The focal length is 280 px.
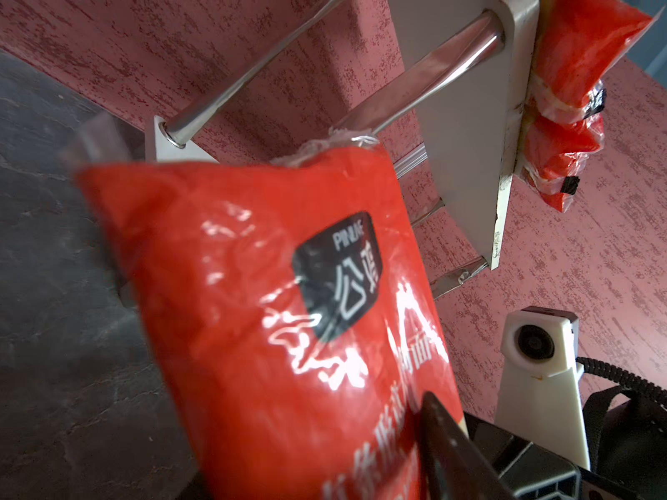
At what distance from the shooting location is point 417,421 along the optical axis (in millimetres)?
83

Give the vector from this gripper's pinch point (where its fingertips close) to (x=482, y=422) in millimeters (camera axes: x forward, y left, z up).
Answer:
(81, -92, -52)

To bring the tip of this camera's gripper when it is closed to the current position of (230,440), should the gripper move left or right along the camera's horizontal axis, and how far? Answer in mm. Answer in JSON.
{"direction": "left", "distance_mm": 21}

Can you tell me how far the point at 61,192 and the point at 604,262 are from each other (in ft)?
3.175

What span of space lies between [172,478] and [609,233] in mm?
918

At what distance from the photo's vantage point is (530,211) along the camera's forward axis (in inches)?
28.32

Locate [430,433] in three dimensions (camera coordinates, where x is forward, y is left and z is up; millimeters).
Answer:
(81, -28, -50)

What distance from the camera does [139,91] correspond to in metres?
0.380

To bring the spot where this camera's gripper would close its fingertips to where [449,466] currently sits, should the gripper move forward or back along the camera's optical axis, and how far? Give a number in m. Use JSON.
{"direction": "back", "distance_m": 0.025}

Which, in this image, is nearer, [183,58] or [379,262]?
[379,262]

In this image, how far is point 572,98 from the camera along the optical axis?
160 millimetres

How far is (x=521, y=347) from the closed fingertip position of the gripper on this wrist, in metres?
0.140

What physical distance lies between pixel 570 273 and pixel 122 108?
938 millimetres

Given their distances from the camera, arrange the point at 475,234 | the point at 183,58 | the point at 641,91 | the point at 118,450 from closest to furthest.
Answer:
1. the point at 118,450
2. the point at 183,58
3. the point at 475,234
4. the point at 641,91

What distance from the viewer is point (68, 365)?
191mm

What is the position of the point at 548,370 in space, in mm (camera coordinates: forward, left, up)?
(161, -127, -66)

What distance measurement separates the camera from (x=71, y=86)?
1.132ft

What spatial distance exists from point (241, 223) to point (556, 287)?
845mm

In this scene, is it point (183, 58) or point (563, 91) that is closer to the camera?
point (563, 91)

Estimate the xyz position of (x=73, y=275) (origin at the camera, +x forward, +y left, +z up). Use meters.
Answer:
(0.222, 0.198, -0.018)

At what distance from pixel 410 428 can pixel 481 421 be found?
134 mm

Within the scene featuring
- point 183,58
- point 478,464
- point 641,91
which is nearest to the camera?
point 478,464

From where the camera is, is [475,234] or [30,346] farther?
[475,234]

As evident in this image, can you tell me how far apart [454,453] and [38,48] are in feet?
1.573

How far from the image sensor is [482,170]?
314 mm

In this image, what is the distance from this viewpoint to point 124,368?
21.8 cm

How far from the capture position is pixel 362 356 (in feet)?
0.231
